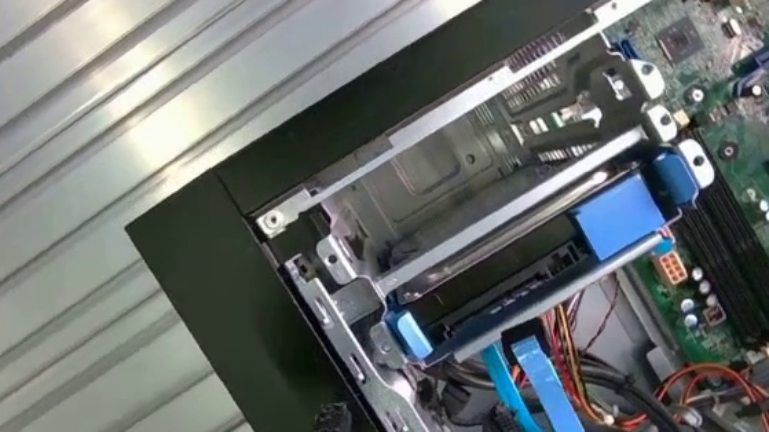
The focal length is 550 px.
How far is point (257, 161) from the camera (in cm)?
17.1
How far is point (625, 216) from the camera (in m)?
0.188
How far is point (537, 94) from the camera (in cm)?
26.9
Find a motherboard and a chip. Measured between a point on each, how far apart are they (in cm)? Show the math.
Motherboard: at (724, 36), depth ≈ 31.9 cm
Chip: at (681, 40), depth ≈ 31.9 cm
Offset in the image plane ≈ 2.6 cm
Depth offset = 31.9 - 31.9 = 0.0 cm
Straight-line distance = sqrt(offset in the image plane^2 + depth offset^2) = sqrt(2.6^2 + 0.0^2) = 2.6 cm
